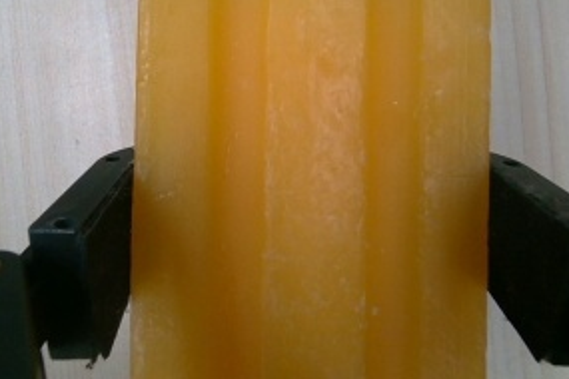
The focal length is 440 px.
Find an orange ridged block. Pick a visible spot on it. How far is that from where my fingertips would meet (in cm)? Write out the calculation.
Where the fingertips would meet: pixel (295, 164), depth ~ 11.2 cm
Orange ridged block: pixel (314, 160), depth ~ 7.7 cm
Ahead = object depth - fingertip depth = 7.7 - 11.2 = -3.5 cm
Right of the fingertips ~ 0.1 cm
Down from the fingertips ~ -0.3 cm
Distance = sqrt(ahead**2 + right**2 + down**2) = sqrt((-3.5)**2 + 0.1**2 + (-0.3)**2) = 3.5 cm
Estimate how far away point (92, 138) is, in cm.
17.0
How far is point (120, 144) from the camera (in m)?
0.171
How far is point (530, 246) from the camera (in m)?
0.074
